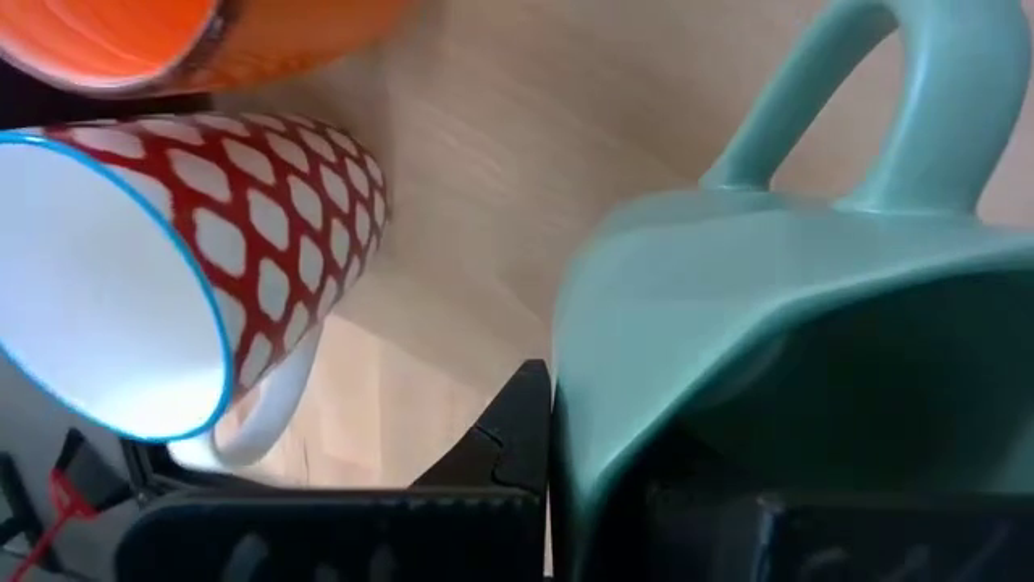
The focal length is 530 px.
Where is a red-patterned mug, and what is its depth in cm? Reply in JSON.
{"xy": [191, 223], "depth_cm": 11.7}
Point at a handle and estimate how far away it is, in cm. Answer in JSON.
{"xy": [966, 34], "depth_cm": 6.8}
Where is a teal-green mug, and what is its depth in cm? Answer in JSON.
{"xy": [819, 354], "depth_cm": 10.2}
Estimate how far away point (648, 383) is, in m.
0.072
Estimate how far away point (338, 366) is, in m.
0.323
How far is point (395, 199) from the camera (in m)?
0.214
